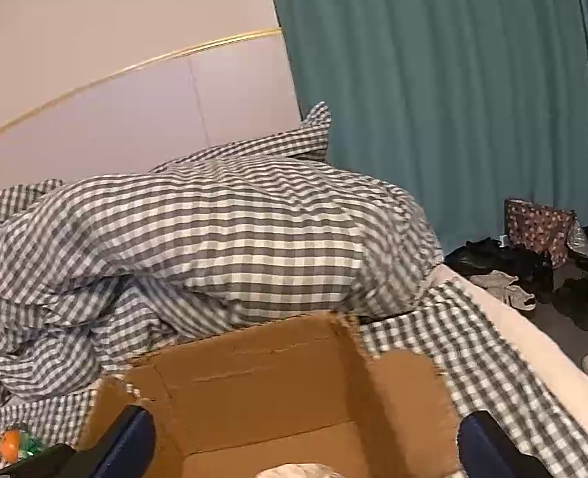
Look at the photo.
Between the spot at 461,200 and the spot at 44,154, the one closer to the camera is the spot at 44,154.
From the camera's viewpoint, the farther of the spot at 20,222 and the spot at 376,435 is the spot at 20,222.
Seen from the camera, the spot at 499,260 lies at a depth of 1.63 m.
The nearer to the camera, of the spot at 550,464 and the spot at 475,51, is the spot at 550,464.
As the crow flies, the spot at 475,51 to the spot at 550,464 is 1.66 m.
